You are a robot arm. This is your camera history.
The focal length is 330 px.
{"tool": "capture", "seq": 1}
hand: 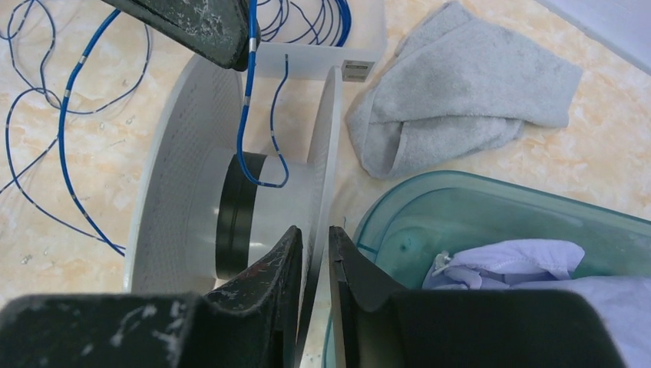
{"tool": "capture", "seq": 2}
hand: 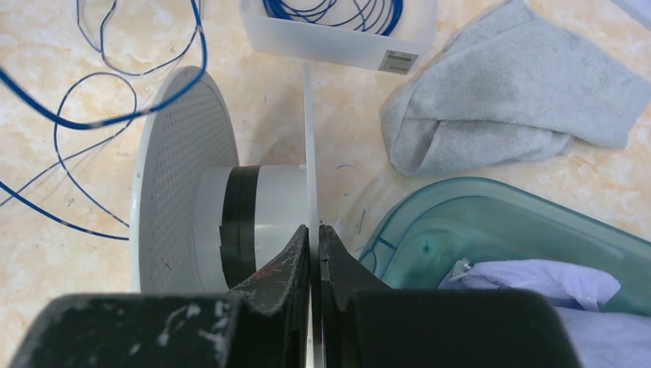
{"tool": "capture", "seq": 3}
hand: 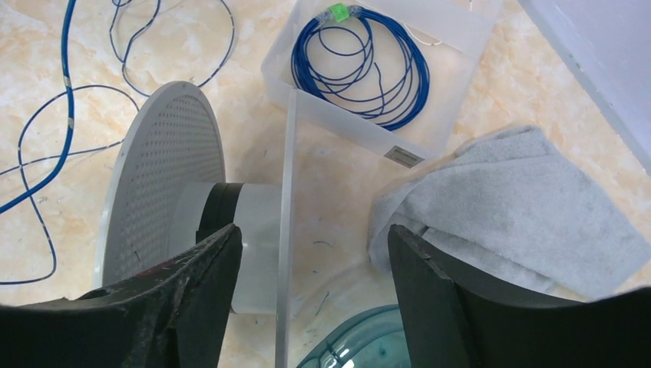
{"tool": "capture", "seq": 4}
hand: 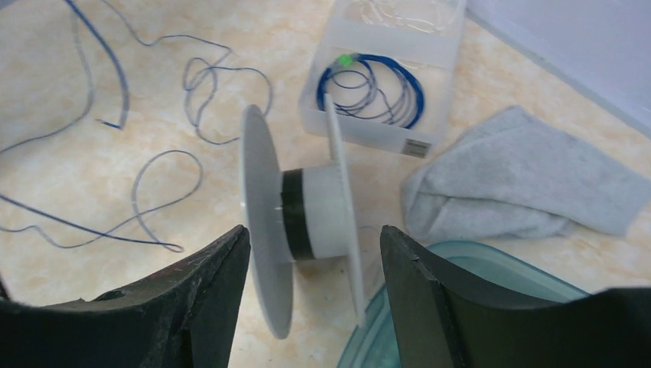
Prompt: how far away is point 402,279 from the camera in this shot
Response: approx. 11.2 centimeters

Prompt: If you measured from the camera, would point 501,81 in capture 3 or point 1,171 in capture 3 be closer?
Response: point 1,171 in capture 3

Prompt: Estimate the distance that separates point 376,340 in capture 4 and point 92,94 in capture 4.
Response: approx. 50.9 centimeters

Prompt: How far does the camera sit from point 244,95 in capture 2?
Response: approx. 32.9 centimeters

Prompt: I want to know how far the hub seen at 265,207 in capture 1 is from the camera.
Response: approx. 18.0 centimeters

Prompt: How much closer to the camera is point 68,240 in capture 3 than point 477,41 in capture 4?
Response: 18.5 centimeters

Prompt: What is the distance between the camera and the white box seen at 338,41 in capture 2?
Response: approx. 29.9 centimeters

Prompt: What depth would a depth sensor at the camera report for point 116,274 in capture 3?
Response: approx. 12.8 centimeters

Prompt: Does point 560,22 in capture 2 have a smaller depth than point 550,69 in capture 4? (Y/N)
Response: Y

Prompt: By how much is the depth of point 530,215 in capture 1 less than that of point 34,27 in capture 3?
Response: 5.1 centimeters

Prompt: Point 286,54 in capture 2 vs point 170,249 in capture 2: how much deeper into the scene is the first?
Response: approx. 18.6 centimeters

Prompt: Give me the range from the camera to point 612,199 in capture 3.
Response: approx. 35.2 centimeters

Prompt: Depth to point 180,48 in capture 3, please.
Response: approx. 33.6 centimeters

